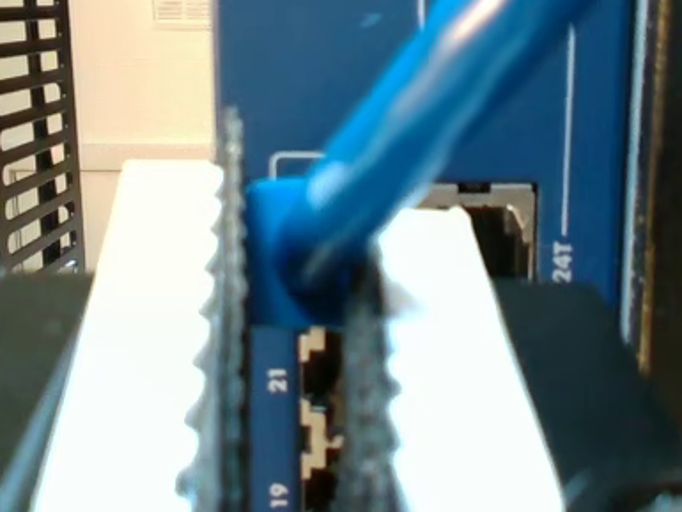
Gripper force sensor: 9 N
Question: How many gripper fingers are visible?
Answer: There are two gripper fingers.

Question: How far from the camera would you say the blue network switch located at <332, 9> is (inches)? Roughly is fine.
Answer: 5 inches

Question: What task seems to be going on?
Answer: Plugging in or unplugging a cable

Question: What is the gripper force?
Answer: The gripper force is 9 N.

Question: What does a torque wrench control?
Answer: How tightly a fastener is turned

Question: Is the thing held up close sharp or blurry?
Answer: Blurry

